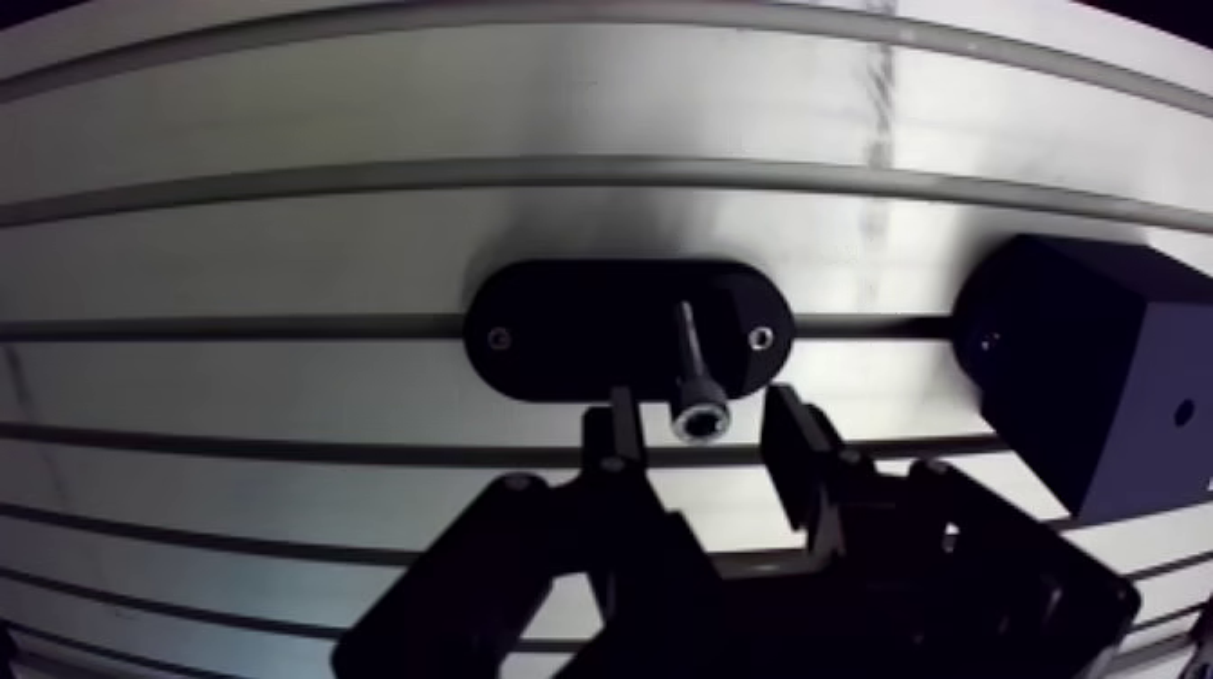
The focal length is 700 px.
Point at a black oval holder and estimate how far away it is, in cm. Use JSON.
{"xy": [558, 334], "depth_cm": 21.1}
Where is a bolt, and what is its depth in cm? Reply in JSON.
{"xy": [692, 362], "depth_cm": 18.7}
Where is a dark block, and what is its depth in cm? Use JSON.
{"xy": [1083, 389], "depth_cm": 17.2}
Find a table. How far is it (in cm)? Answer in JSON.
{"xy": [361, 217], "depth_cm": 20.9}
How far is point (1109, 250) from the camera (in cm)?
19.5
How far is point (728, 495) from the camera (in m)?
0.25
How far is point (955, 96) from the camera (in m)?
0.19
